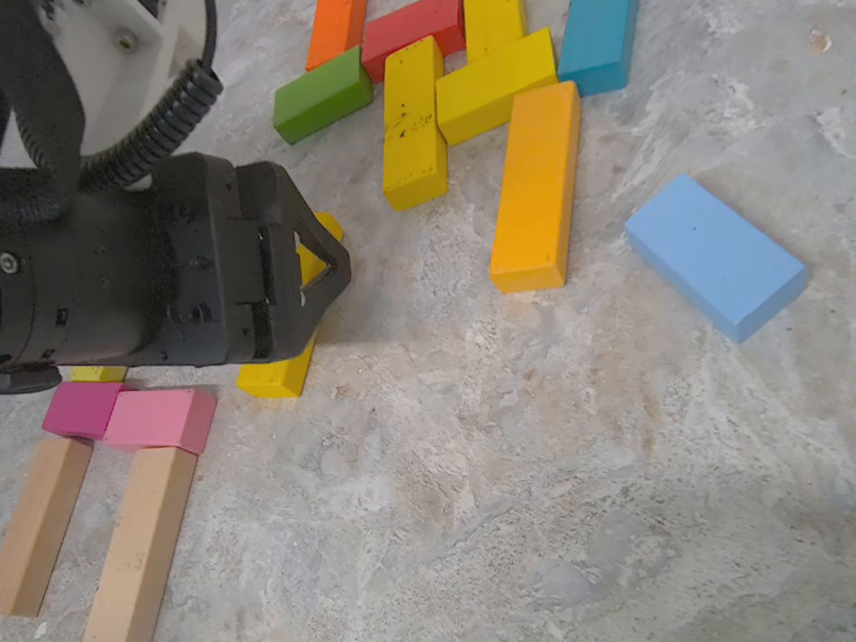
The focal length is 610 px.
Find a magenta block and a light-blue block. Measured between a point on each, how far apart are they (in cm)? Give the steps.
Magenta block: at (81, 410), depth ~ 34.6 cm
Light-blue block: at (716, 258), depth ~ 21.4 cm
Gap across the image ~ 31.4 cm
Depth gap = 34.6 - 21.4 = 13.2 cm
Distance = sqrt(gap across the image**2 + depth gap**2) = sqrt(31.4**2 + 13.2**2) = 34.1 cm
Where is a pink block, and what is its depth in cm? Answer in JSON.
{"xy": [162, 419], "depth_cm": 31.3}
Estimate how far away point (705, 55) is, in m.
0.26
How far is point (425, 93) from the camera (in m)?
0.31
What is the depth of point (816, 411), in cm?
19.7
